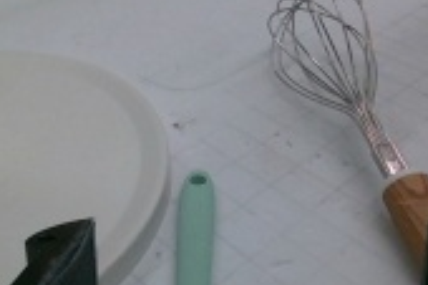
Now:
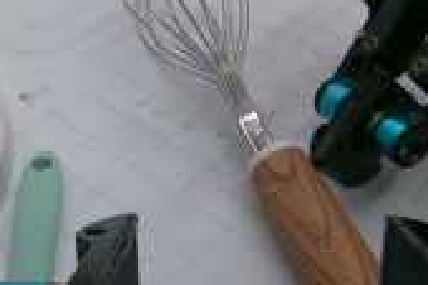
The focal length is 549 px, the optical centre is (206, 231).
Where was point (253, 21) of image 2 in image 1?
[369, 67]
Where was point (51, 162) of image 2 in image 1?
[205, 179]
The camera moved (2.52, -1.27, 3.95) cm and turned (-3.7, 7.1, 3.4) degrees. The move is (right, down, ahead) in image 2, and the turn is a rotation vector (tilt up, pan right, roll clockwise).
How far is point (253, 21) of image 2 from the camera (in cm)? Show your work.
Same point in image 1: (369, 67)
Lens distortion: small
Without the rotation = (369, 67) rotated by (3.7, -7.1, -3.4) degrees = (289, 25)
Shift in x = 289 - 253 = 36 px
Pixels from centre = 289 - 206 = 83 px
Depth = (focal length * move right - pixels from centre * move ahead) / shift = (549 * 2.52 - 83 * 3.95) / 36 = (1383.48 - 327.85) / 36 = 1055.63 / 36 = 29.3 cm
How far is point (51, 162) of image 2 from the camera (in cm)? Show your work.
Same point in image 1: (205, 179)
Lens distortion: small
Without the rotation = (205, 179) rotated by (3.7, -7.1, -3.4) degrees = (132, 145)
Shift in x = 132 - 51 = 81 px
Pixels from centre = 132 - 206 = -74 px
Depth = (focal length * move right - pixels from centre * move ahead) / shift = (549 * 2.52 - (-74) * 3.95) / 81 = (1383.48 - (-292.3)) / 81 = 1675.78 / 81 = 20.7 cm
